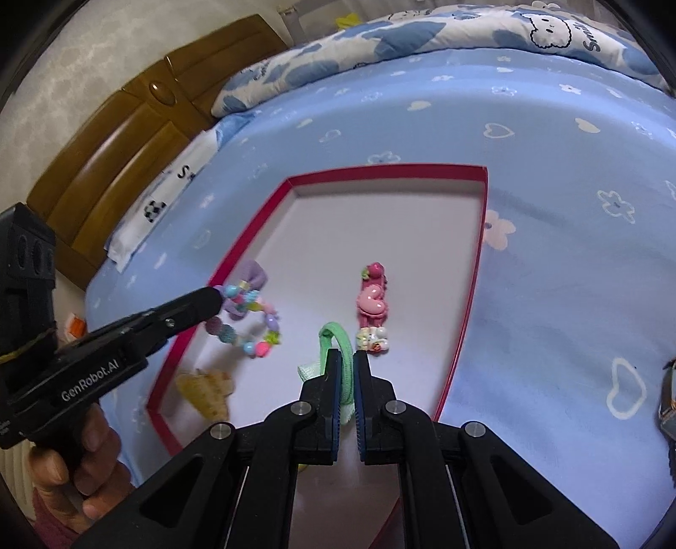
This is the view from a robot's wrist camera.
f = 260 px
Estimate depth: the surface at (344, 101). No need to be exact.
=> Around 43 centimeters.
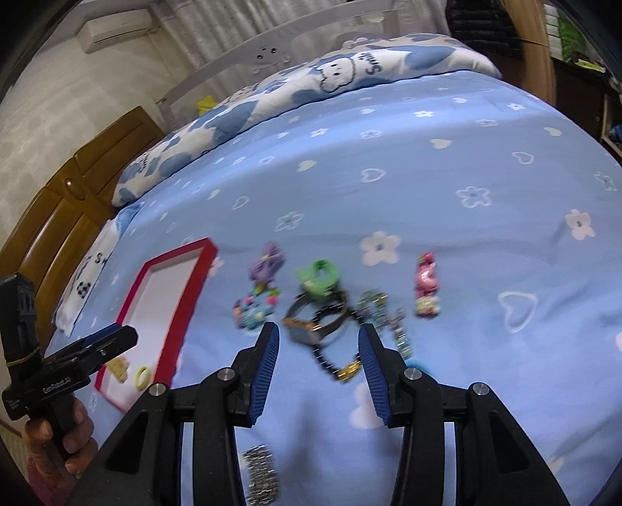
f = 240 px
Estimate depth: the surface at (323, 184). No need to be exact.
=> Around 35 centimeters.
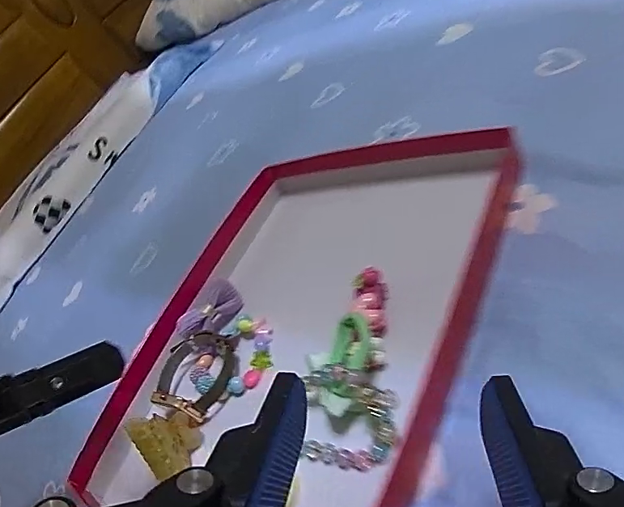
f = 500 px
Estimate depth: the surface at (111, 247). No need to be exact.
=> Around 59 centimeters.
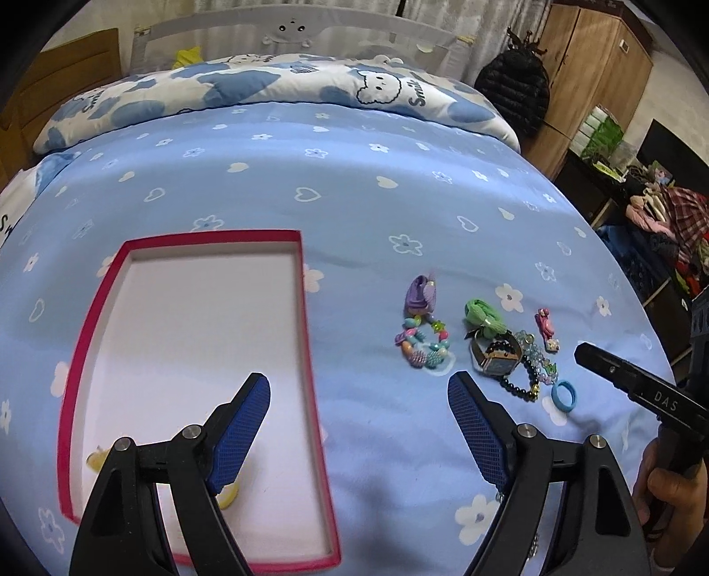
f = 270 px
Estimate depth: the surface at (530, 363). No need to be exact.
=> Around 25 centimeters.
